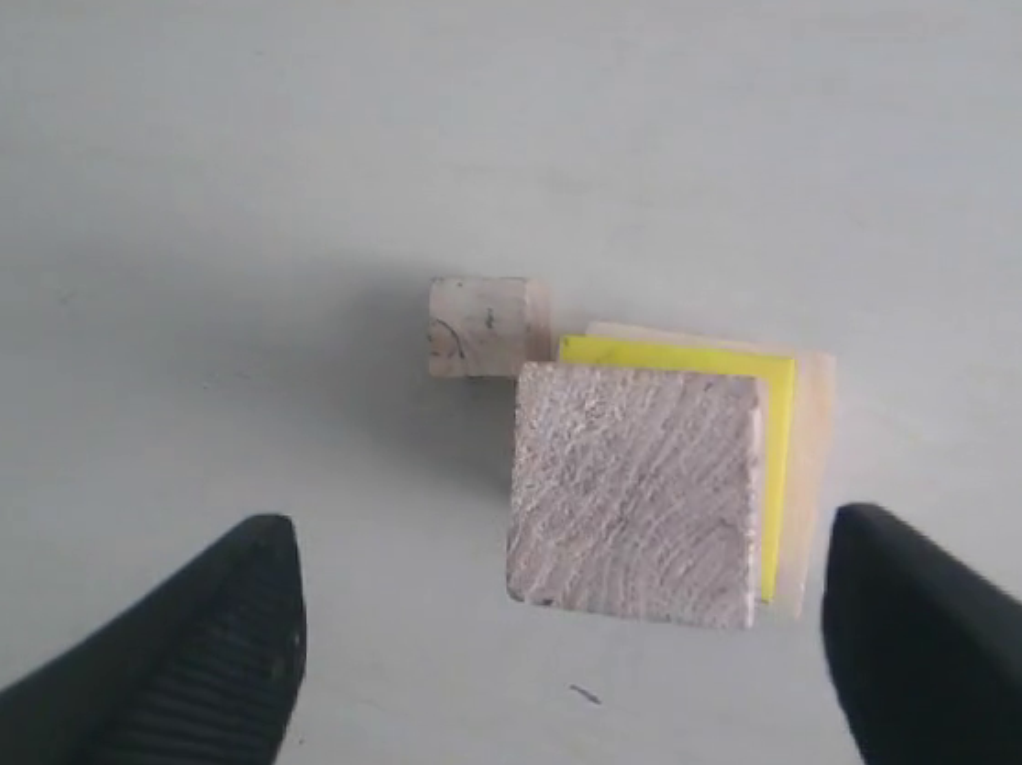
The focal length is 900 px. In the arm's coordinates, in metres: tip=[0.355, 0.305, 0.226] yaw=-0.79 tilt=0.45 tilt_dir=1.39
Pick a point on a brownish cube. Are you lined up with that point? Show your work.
Brownish cube: pixel (641, 492)
Going straight down, the gripper lands at: (634, 497)
Offset right in the picture ~ 0.001 m
Offset up in the picture ~ 0.001 m
Picture right, in the arm's axes = (cos(yaw), sin(yaw)) = (cos(-0.79), sin(-0.79)) = (0.704, -0.710)
Picture up, in the arm's axes = (-sin(yaw), cos(yaw)) = (0.710, 0.704)
Move = offset right * picture right + offset up * picture up = 0.001 * (0.704, -0.710) + 0.001 * (0.710, 0.704) = (0.001, 0.000) m
New position = tip + move = (0.355, 0.305) + (0.001, 0.000) = (0.356, 0.305) m
Length of the move = sqrt(0.001**2 + 0.000**2) = 0.001 m
Lined up (within 0.02 m)? 0.001 < 0.02, so yes
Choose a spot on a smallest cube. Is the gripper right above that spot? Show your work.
Smallest cube: pixel (487, 323)
Going straight down, the gripper lands at: (634, 497)
Offset right in the picture ~ -0.083 m
Offset up in the picture ~ 0.034 m
Picture right, in the arm's axes = (cos(yaw), sin(yaw)) = (cos(-0.79), sin(-0.79)) = (0.704, -0.710)
Picture up, in the arm's axes = (-sin(yaw), cos(yaw)) = (0.710, 0.704)
Move = offset right * picture right + offset up * picture up = -0.083 * (0.704, -0.710) + 0.034 * (0.710, 0.704) = (-0.034, 0.083) m
New position = tip + move = (0.355, 0.305) + (-0.034, 0.083) = (0.321, 0.388) m
Length of the move = sqrt((-0.034)**2 + 0.083**2) = 0.090 m
Lined up (within 0.02 m)? 0.090 >= 0.02, so no
